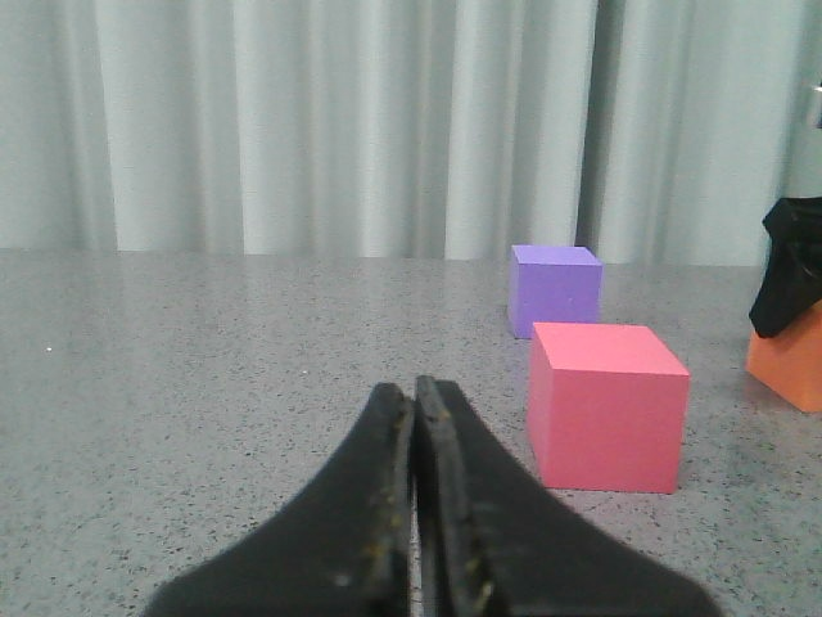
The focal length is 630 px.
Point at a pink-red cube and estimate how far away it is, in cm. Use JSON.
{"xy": [606, 386], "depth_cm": 28.0}
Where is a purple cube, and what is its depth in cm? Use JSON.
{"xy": [555, 282], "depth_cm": 46.8}
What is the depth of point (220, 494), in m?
0.287
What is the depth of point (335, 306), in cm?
54.8
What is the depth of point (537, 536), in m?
0.067
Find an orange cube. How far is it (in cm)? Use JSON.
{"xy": [786, 360], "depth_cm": 39.1}
